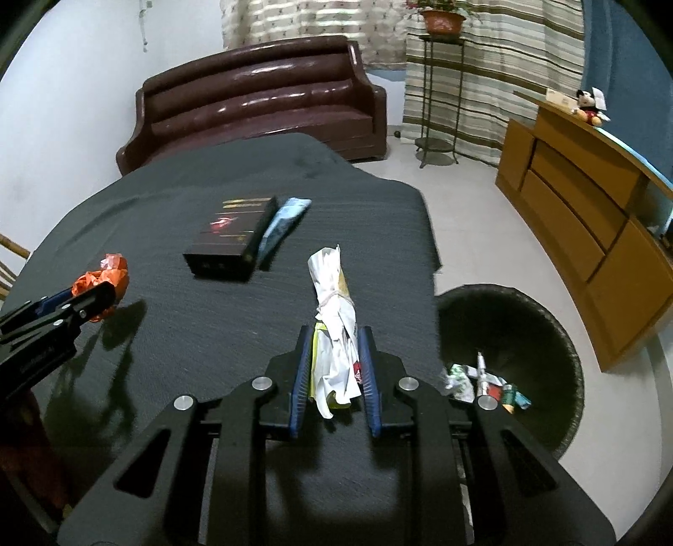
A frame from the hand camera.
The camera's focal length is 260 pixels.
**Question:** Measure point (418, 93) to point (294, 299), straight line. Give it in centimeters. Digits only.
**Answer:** 211.2

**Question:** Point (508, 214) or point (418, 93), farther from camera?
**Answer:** point (418, 93)

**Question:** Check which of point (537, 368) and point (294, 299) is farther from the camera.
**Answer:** point (537, 368)

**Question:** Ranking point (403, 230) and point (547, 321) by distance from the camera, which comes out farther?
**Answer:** point (547, 321)

